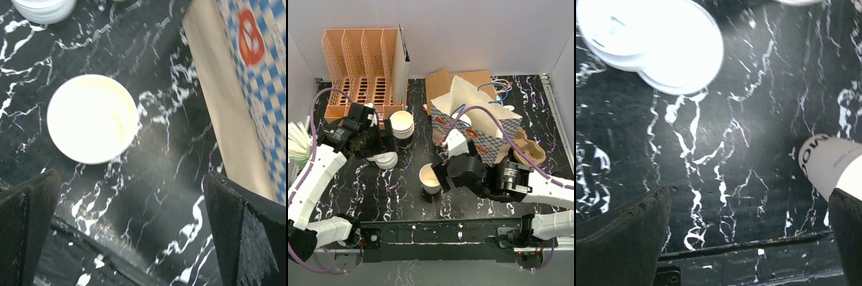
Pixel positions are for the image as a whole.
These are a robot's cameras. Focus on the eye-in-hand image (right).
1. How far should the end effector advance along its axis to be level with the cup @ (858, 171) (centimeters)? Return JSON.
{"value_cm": 8.3}
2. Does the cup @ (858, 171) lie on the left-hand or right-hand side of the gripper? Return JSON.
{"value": "right"}
